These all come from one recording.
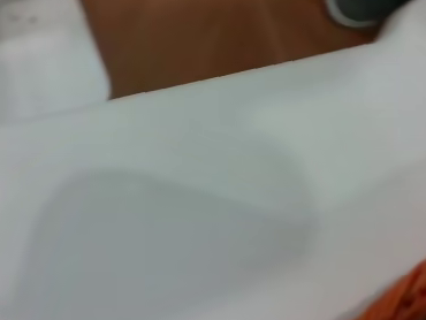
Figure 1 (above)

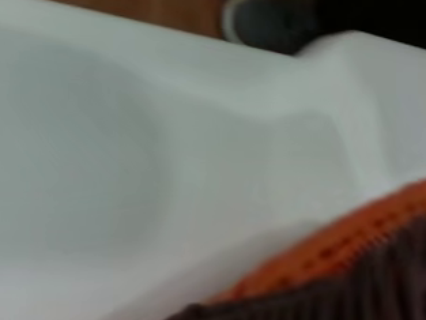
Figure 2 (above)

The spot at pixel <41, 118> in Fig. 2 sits 13.0 inches from the camera.
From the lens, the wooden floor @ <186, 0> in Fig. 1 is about 53.8 inches away.
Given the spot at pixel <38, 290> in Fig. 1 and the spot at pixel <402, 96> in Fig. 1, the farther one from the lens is the spot at pixel <402, 96> in Fig. 1.
